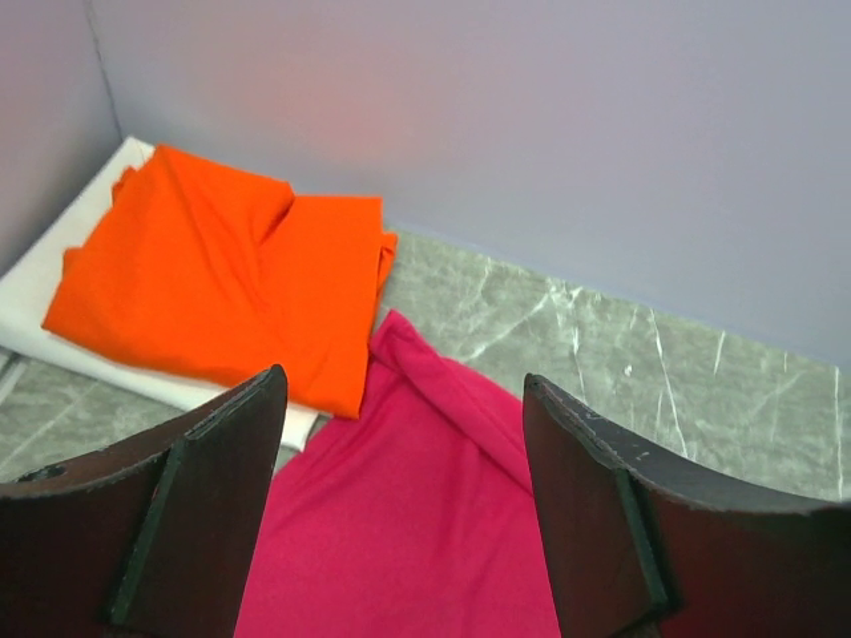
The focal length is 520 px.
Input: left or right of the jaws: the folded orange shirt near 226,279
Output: Left!
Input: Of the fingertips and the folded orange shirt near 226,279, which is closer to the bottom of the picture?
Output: The fingertips.
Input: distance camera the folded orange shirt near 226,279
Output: About 41.1 centimetres.
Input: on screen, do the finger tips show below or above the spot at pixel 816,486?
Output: Above.
